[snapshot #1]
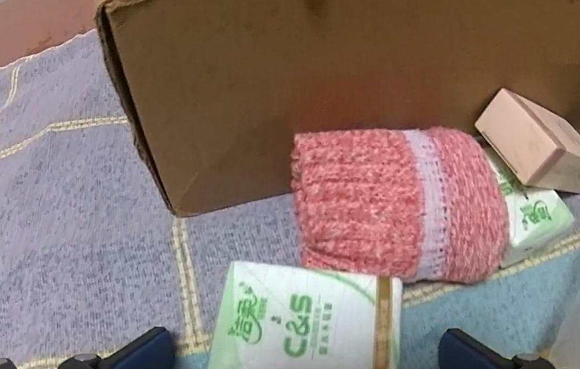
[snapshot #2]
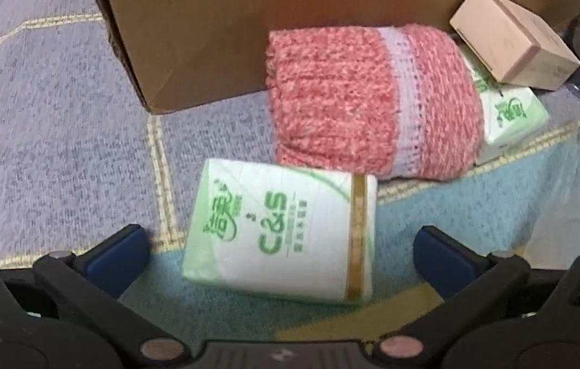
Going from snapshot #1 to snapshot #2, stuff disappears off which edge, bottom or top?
top
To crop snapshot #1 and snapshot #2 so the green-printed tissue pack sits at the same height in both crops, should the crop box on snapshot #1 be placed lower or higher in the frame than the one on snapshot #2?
lower
